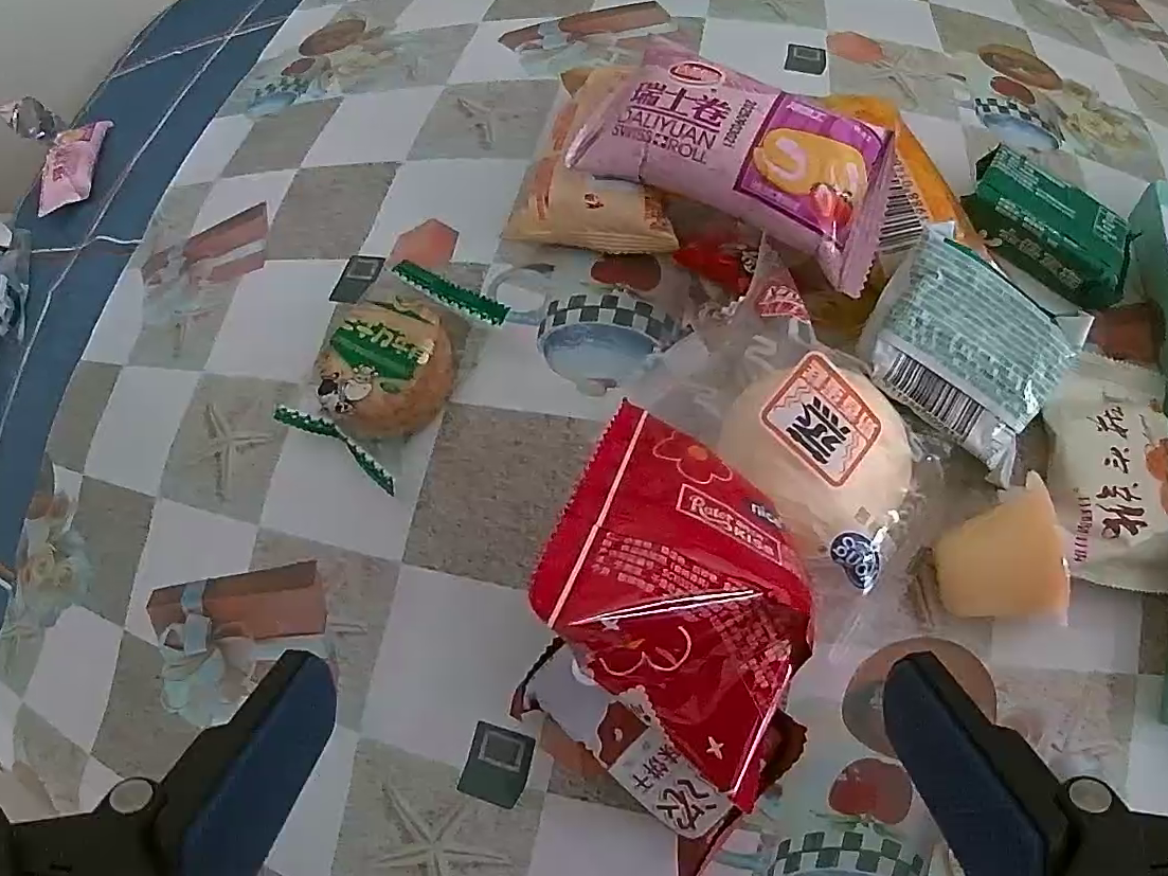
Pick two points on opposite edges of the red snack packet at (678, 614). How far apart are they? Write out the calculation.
Actual size ≈ 5.8 cm
Opposite edges: (610, 694), (771, 509)
Apparent size = √((771 − 610)² + (694 − 509)²) = 245 px
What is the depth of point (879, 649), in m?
0.183
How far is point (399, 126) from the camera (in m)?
0.291
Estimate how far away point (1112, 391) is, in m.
0.179
